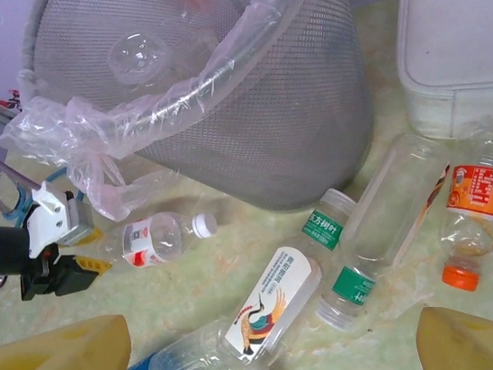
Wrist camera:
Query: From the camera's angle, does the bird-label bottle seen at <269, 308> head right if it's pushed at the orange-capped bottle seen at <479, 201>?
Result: yes
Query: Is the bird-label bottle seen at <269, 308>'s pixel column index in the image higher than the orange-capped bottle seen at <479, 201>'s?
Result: no
